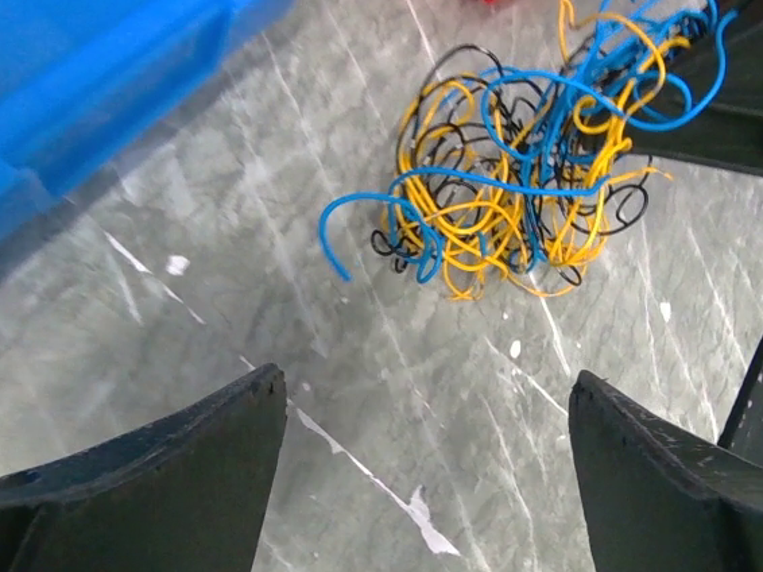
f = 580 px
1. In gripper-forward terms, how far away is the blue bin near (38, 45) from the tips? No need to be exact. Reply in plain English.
102 mm from the fingertips.
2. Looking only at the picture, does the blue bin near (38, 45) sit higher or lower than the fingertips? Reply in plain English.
The blue bin near (38, 45) is higher in the picture.
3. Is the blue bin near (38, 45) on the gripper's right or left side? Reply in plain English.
Left.
